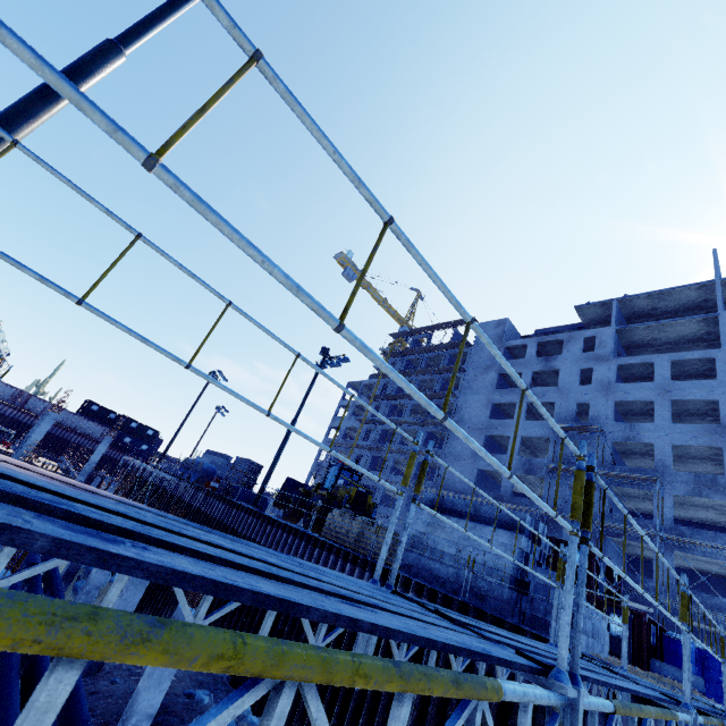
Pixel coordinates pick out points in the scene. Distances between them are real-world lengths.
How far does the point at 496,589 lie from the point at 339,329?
39.4ft

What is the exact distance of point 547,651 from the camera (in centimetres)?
330

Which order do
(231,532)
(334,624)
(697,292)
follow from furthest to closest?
(697,292), (231,532), (334,624)

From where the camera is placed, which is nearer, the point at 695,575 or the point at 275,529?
the point at 275,529

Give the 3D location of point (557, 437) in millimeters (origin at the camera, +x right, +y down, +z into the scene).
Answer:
(18758, 7164, 35000)

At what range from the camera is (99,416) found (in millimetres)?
60219

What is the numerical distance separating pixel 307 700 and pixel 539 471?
1518 inches

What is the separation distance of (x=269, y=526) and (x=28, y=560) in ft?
35.2

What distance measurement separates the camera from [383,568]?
1241 centimetres

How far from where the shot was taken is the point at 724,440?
26.8 meters

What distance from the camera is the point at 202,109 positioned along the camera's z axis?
2.97 feet

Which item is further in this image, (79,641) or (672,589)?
(672,589)

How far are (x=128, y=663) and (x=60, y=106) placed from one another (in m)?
7.72

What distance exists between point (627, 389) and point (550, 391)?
669 centimetres

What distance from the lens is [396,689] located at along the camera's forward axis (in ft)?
3.71

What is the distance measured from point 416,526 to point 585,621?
5482mm

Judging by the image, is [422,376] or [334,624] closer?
[334,624]

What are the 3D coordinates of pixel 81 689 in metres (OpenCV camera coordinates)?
(-8.26, 9.56, 10.64)

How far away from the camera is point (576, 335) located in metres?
39.8

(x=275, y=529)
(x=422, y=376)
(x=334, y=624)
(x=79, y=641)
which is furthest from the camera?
(x=422, y=376)

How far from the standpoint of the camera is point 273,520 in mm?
17875

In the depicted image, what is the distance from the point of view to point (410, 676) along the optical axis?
1172 mm

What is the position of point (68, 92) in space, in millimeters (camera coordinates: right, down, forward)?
(-582, -535, 718)
